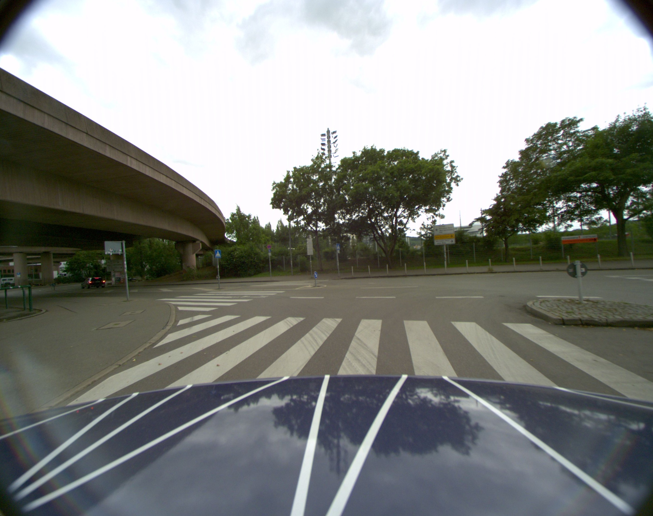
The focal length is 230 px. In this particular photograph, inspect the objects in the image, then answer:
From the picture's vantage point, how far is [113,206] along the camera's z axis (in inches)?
669

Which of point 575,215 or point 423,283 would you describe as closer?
point 423,283

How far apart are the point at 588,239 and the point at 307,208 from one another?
1135 inches

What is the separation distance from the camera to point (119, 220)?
1753cm

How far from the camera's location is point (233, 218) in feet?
216

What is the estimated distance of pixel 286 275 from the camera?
95.1ft

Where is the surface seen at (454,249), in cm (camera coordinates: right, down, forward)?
(1473, -132, 2673)

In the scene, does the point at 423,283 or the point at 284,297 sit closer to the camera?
the point at 284,297

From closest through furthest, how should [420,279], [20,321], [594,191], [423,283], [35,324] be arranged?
[35,324]
[20,321]
[423,283]
[420,279]
[594,191]

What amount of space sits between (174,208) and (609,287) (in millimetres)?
31666

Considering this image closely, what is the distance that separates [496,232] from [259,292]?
74.1 ft

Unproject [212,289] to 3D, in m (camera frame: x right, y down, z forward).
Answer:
(-9.35, 2.30, 18.57)

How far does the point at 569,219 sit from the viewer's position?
2233cm

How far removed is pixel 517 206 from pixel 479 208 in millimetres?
9873

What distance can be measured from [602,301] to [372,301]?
7.01 meters

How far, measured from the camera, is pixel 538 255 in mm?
23503

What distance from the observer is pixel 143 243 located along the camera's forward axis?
2554 inches

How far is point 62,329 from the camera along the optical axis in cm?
629

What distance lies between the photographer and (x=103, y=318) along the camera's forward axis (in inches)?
302

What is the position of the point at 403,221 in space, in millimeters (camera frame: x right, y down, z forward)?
(9380, -4793, 28415)

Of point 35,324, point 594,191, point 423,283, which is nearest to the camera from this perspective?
point 35,324

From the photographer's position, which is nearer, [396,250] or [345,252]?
[396,250]

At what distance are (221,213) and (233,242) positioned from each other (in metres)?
41.3
